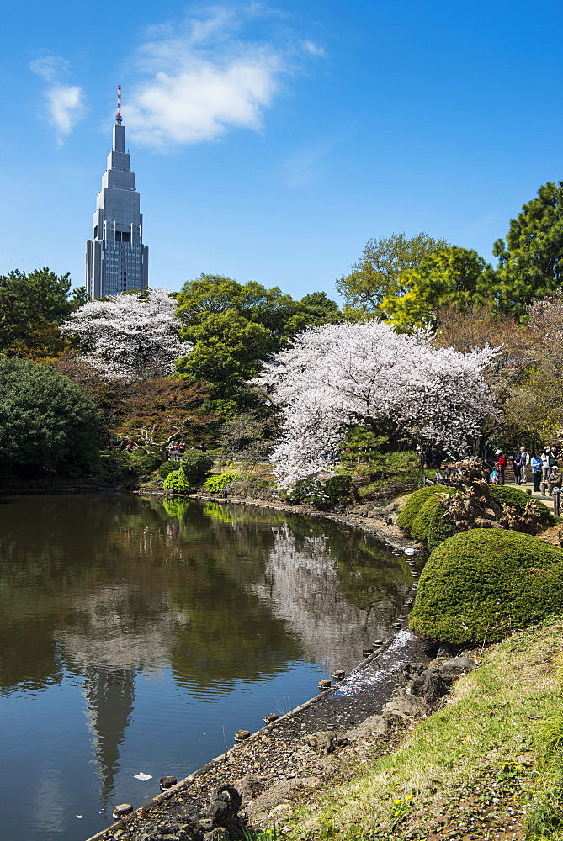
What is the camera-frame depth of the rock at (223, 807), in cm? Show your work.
Opposite edges: (223, 784), (223, 826)
Real size across the line of sight ≈ 29.0 cm
Size in the image = 826 - 784 = 42 px
Focal length ≈ 630 px
Distance from the camera = focal length × real size / size in the image = 630 × 29.0 / 42 = 435.0 cm
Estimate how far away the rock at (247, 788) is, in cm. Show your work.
Opposite edges: (238, 794), (261, 780)
Real size across the line of sight ≈ 22.9 cm
Size in the image = √((261 - 238)² + (794 - 780)²) = 27 px
Distance from the camera = focal length × real size / size in the image = 630 × 22.9 / 27 = 534.3 cm
